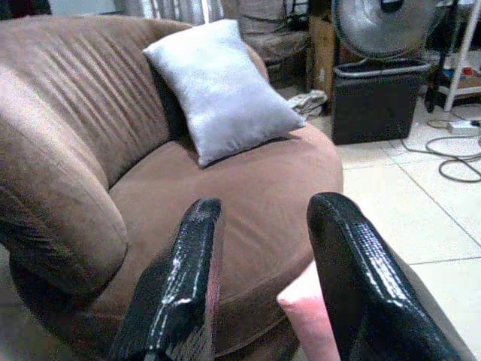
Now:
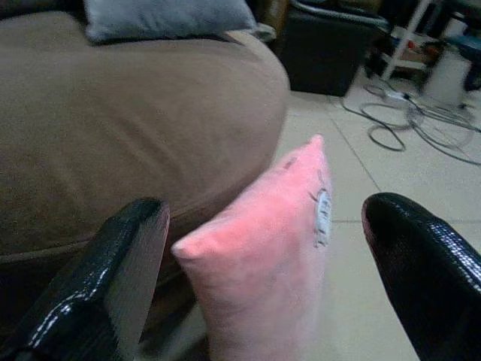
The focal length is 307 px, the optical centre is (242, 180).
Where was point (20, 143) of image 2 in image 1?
hidden
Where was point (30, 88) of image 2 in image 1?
[176, 208]
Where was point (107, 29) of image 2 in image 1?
[210, 157]
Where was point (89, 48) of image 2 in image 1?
[200, 171]
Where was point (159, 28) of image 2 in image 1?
[240, 146]
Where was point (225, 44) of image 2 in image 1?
[286, 143]
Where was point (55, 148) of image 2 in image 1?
hidden
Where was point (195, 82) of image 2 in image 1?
[271, 182]
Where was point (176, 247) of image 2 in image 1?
[279, 297]
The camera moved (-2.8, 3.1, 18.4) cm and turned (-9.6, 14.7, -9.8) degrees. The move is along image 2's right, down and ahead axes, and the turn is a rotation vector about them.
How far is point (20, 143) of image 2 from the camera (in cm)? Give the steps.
In image 1: hidden, so can't triangulate
Depth by eye ≈ 28.5 cm
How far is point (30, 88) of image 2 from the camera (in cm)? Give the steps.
In image 1: (176, 208)
Lens distortion: small
Corrected for the turn = (176, 208) rotated by (9.6, -14.7, 9.8) degrees = (87, 137)
Shift in x = 87 − 30 = 57 px
Pixels from centre = 87 − 242 = -155 px
Depth = (focal length × move right − pixels from centre × move ahead) / shift = (307 × (-2.8) − (-155) × 18.4) / 57 = (-859.6 − (-2852)) / 57 = 1992.4 / 57 = 35.0 cm
